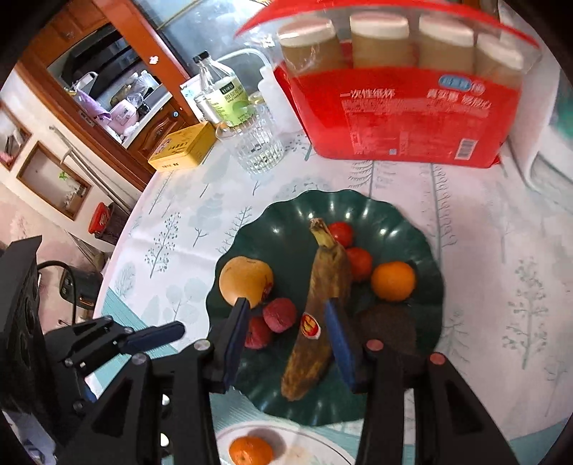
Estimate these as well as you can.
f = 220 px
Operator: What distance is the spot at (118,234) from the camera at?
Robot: about 1.083 m
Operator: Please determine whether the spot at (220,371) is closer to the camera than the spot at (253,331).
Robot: yep
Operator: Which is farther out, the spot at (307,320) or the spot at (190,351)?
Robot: the spot at (307,320)
